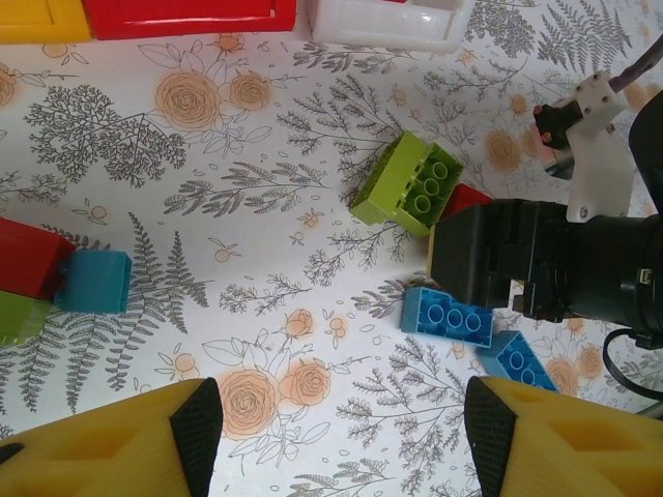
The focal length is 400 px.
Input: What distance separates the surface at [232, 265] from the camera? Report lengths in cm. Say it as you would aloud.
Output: twenty-five centimetres
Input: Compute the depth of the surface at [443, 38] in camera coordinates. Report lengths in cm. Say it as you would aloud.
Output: thirty-one centimetres
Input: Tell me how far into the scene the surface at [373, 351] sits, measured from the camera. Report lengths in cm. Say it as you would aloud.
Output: twenty-eight centimetres
